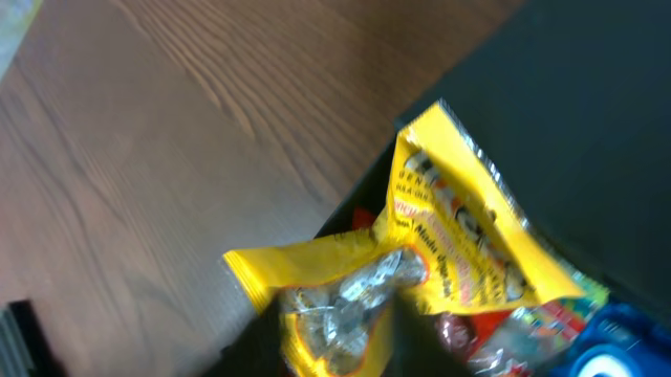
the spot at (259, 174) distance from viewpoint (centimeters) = 32.5
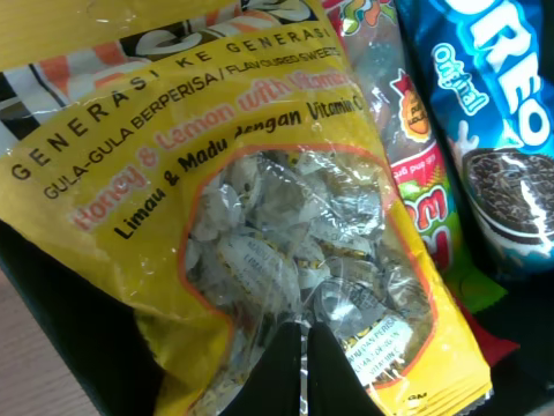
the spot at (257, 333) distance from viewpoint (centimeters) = 9.5
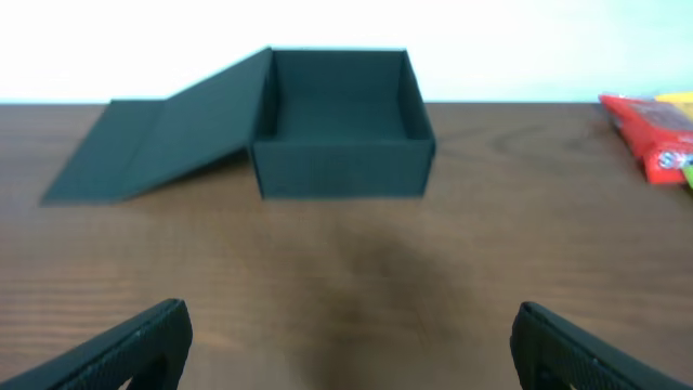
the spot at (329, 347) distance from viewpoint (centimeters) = 28.4
